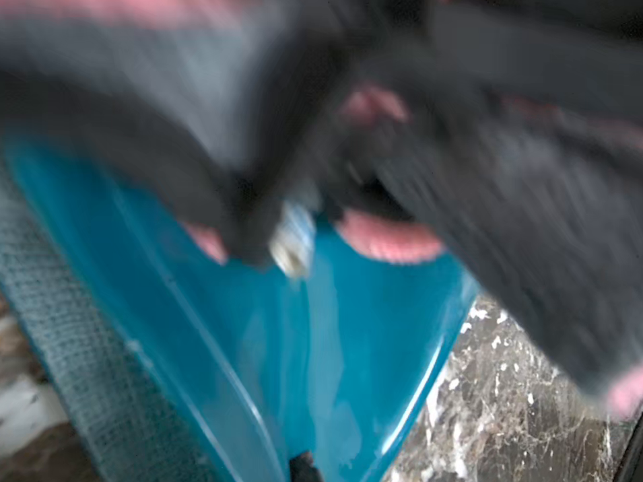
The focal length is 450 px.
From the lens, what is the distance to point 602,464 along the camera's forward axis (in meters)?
0.306

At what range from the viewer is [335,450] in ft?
0.416

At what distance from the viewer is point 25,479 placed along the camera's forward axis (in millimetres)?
75

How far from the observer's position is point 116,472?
0.282 ft

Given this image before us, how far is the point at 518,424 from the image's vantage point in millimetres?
225

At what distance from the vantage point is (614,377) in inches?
2.44

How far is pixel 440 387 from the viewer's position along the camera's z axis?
17.9cm

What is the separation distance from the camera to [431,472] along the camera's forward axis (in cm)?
16.7

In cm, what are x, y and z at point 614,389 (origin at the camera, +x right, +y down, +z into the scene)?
(3.7, 1.8, 6.2)

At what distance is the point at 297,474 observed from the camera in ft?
0.291

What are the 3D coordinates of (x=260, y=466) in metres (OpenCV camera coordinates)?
(-0.012, 0.042, 0.089)

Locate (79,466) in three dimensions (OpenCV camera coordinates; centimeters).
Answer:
(-4.6, 4.0, 8.2)
